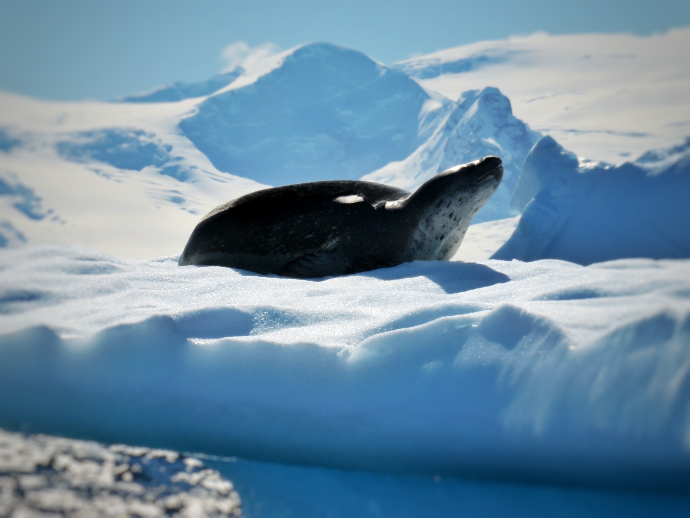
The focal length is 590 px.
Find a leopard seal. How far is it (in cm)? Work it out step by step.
Location: (342, 225)
Edges: (182, 252), (494, 191)
Span in pixels = √((494 − 182)² + (252 − 191)²) = 318 px
True span ≈ 230.0 cm
Depth = focal length × true span ÷ span in pixels = 590 × 230.0 ÷ 318 = 426.7 cm
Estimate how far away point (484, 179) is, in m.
4.18
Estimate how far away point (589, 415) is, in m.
1.93
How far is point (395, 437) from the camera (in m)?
2.04
